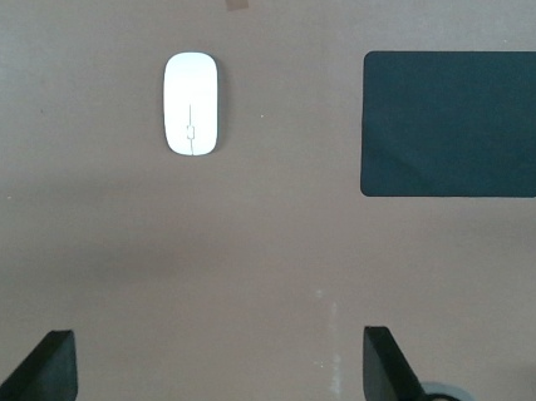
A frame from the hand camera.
**Question:** narrower than 3cm, the white mouse near [191, 72]? (Y/N)
**Answer:** N.

**Question:** Compute the real length of the white mouse near [191, 72].
**Answer:** Approximately 11.1cm.

**Question:** What's the depth to the white mouse near [191, 72]?
**Answer:** Approximately 52.3cm.

